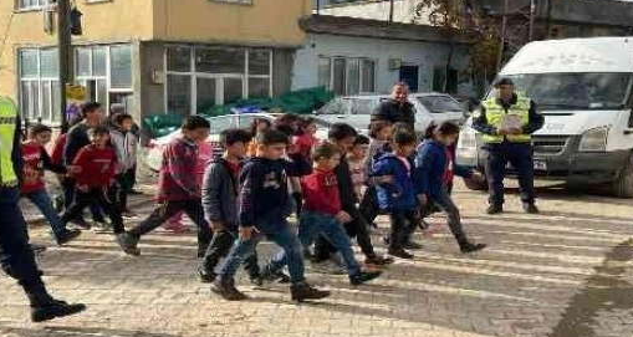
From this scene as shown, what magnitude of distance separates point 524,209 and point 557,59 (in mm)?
3002

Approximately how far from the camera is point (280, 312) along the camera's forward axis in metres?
5.87

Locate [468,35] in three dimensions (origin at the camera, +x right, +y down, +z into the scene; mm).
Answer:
(4888, -4287, 26625)

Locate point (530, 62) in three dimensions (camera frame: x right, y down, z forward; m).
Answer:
(3.26, -1.61, 12.58)

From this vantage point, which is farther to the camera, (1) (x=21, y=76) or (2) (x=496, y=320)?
(1) (x=21, y=76)

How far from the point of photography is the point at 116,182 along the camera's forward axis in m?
9.04

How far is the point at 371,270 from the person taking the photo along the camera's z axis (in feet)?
22.5

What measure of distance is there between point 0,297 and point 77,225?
3.15 meters

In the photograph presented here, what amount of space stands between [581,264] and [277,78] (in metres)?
15.8

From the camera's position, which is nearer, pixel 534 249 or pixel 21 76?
pixel 534 249

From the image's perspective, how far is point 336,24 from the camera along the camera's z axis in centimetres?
2329

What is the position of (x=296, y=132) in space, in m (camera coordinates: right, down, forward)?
(-0.20, -0.36, 8.37)

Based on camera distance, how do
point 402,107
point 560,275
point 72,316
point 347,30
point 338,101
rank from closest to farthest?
point 72,316 → point 560,275 → point 402,107 → point 338,101 → point 347,30

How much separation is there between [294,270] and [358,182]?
2.35 metres

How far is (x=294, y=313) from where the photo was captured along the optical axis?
230 inches

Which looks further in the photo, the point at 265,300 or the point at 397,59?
the point at 397,59

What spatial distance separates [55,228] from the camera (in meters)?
8.13

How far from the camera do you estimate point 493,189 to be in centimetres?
1019

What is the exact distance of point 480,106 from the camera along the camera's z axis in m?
10.8

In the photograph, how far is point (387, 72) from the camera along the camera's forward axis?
25.3 m

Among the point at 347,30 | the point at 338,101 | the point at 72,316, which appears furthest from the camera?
the point at 347,30

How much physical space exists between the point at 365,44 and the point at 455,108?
6.27m

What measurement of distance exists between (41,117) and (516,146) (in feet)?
57.7
